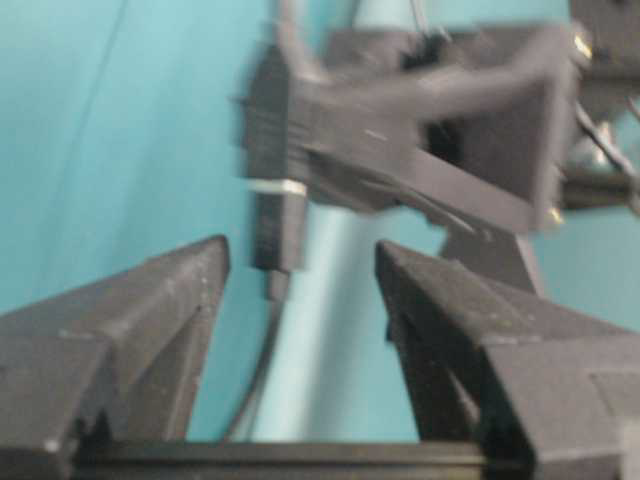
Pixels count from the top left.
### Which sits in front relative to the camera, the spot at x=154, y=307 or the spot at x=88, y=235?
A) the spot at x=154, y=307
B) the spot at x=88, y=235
A

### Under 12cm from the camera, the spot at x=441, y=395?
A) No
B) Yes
B

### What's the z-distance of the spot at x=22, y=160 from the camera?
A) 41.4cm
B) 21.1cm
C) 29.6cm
C

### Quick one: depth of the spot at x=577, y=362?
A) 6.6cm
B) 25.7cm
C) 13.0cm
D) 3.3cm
A

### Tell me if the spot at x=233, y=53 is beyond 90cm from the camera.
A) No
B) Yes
A

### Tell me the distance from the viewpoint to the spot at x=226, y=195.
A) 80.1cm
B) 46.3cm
B

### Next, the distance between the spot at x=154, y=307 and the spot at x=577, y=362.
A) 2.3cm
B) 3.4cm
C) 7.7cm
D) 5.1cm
D

